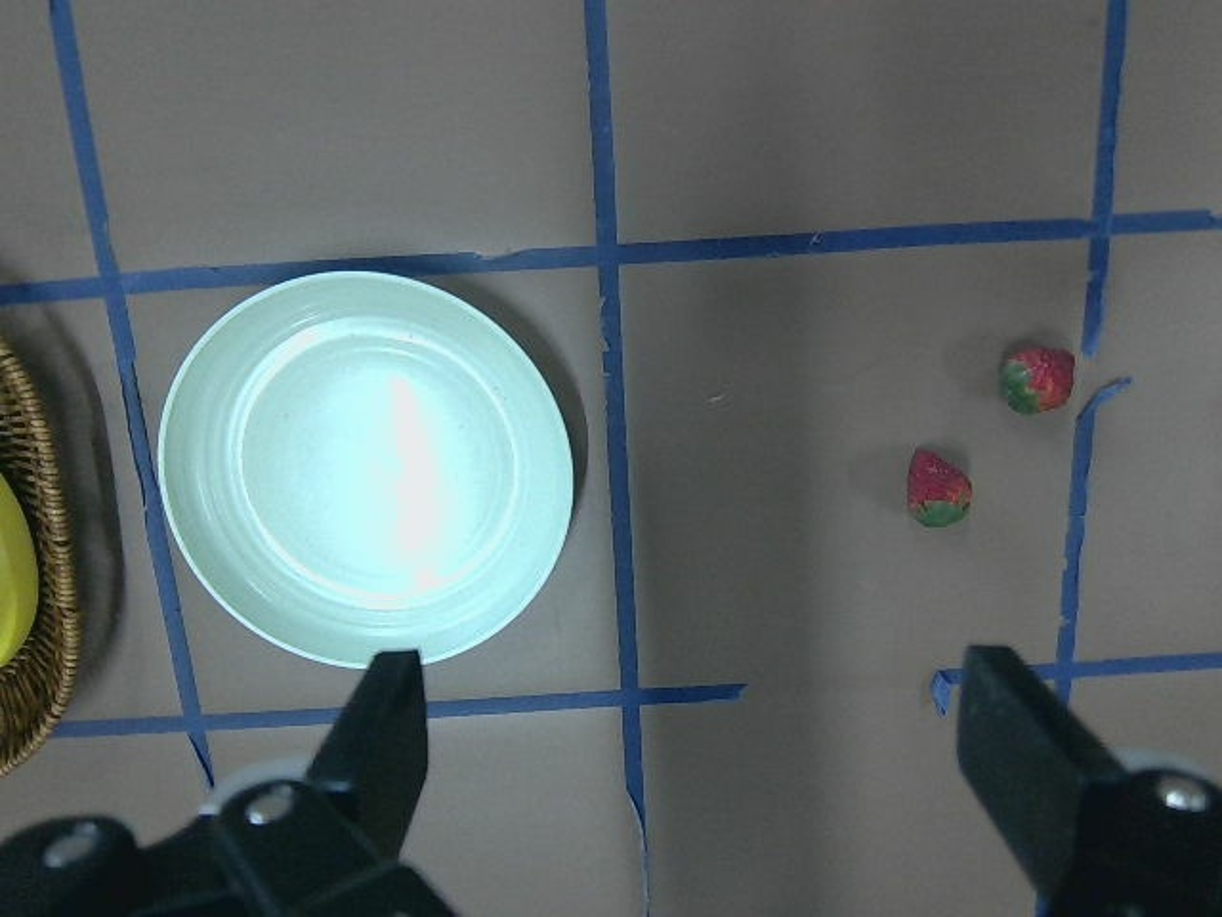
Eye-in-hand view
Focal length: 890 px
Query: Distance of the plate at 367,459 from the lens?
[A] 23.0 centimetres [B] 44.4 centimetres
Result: [B] 44.4 centimetres
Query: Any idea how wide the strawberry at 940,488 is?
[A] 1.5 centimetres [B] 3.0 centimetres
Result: [B] 3.0 centimetres
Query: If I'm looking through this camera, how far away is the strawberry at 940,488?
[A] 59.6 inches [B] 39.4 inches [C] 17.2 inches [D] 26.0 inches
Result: [C] 17.2 inches
